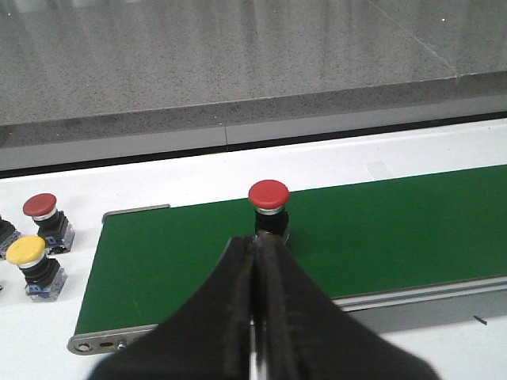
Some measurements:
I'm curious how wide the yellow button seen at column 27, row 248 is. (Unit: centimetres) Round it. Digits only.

4

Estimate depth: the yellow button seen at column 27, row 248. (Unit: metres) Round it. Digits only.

0.41

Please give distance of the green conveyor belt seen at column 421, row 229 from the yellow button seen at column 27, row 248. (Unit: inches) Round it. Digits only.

16

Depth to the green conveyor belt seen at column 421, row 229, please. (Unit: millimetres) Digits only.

409

